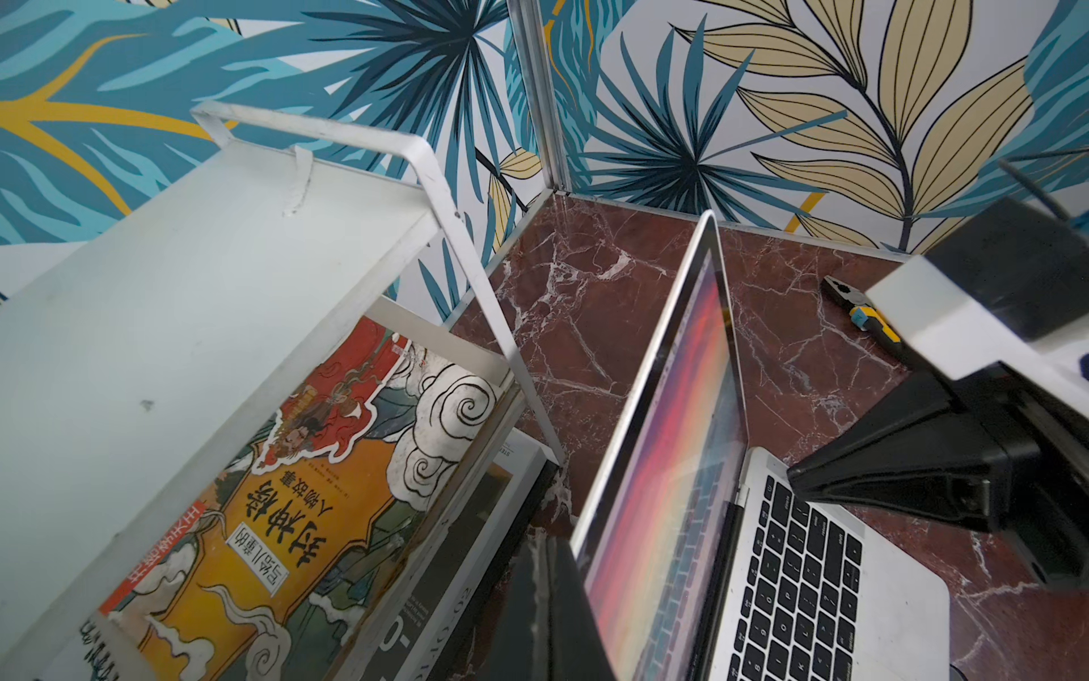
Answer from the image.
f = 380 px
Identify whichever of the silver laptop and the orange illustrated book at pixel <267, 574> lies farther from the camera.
The orange illustrated book.
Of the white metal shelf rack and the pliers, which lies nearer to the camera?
The white metal shelf rack.
